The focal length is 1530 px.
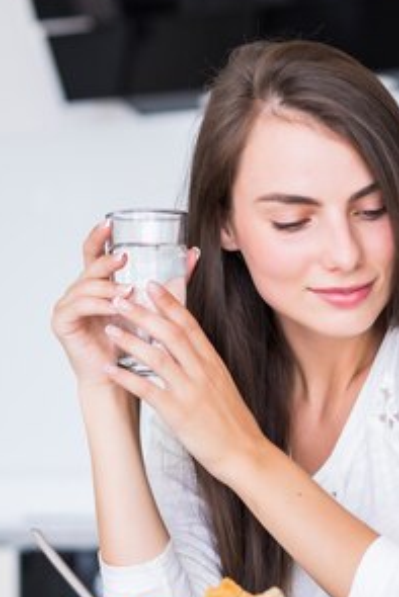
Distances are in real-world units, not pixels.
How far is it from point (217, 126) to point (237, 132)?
38 millimetres

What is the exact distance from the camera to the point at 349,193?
1.47 metres

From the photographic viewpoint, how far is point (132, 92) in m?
3.53

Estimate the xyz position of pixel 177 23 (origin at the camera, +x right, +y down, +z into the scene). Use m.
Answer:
(-0.05, -0.61, 3.46)

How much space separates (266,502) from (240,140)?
45 cm

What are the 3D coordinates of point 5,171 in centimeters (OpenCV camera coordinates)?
(-48, -31, 385)

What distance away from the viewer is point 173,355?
1324mm

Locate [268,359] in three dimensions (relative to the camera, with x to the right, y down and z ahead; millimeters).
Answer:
(76, 67, 1684)

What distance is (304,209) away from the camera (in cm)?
149

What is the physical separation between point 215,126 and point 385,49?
174 cm

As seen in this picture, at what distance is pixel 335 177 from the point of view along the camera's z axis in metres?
1.47

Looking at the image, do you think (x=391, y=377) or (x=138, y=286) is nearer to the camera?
(x=138, y=286)

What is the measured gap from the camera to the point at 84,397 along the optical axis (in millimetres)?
1468

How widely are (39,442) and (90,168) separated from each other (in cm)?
67

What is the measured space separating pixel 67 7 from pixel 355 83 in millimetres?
2168

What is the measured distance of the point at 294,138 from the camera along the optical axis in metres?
1.50

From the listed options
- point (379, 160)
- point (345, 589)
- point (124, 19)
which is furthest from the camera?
point (124, 19)

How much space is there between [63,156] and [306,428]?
87.9 inches

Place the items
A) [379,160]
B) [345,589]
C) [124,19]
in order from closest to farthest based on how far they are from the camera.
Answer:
[345,589], [379,160], [124,19]

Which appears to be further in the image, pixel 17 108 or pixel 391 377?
pixel 17 108

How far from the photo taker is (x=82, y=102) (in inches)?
143

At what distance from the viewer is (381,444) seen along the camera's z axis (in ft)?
5.10

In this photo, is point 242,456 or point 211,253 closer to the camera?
point 242,456
